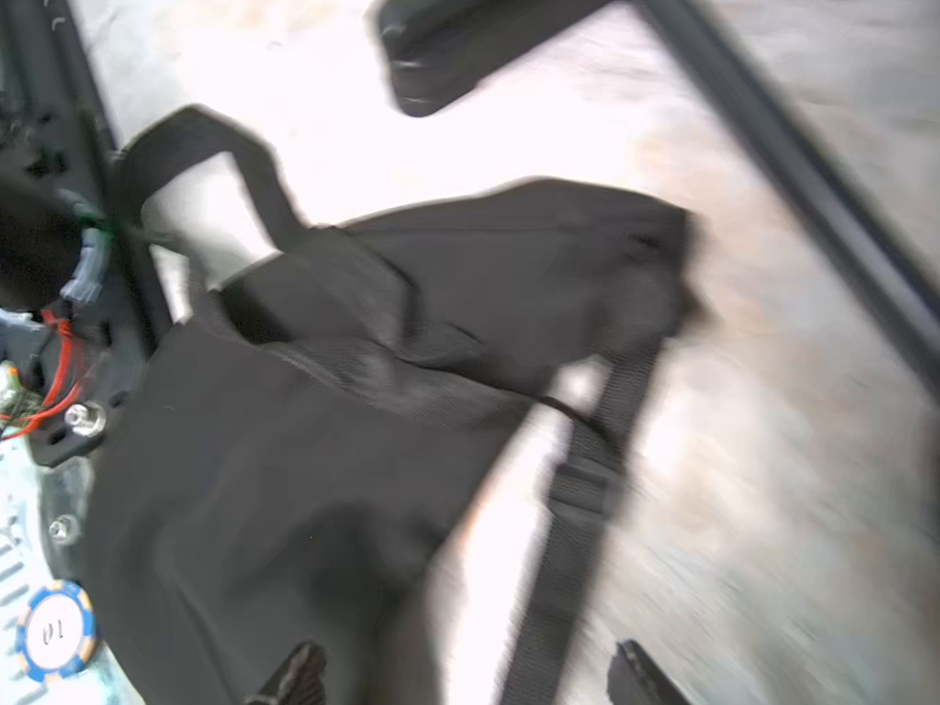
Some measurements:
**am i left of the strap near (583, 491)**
yep

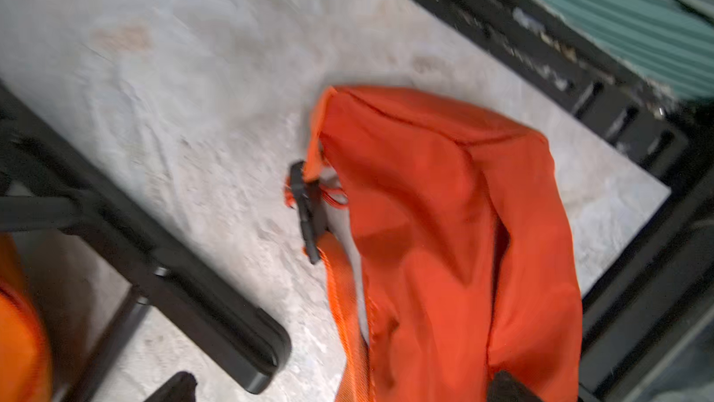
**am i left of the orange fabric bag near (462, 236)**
yep

